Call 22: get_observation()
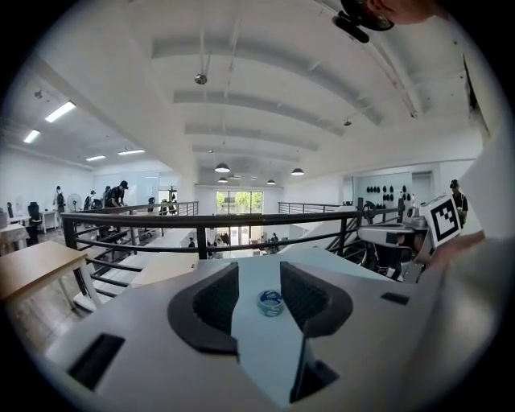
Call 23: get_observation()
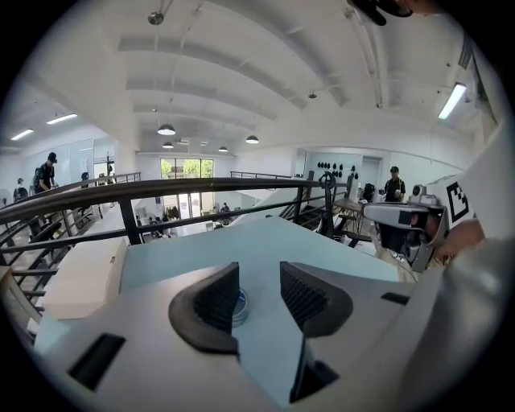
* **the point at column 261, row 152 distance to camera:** 19 ft
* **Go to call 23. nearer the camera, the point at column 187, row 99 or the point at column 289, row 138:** the point at column 187, row 99
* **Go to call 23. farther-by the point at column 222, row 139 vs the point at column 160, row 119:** 8 ft
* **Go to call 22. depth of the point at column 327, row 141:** 14 ft
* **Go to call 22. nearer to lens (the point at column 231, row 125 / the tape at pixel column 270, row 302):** the tape at pixel column 270, row 302
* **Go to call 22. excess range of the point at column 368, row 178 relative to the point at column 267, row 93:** 6 ft
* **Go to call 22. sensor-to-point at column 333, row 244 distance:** 10 ft
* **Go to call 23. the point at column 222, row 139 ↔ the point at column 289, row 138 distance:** 12 ft
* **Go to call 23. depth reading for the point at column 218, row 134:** 19 ft
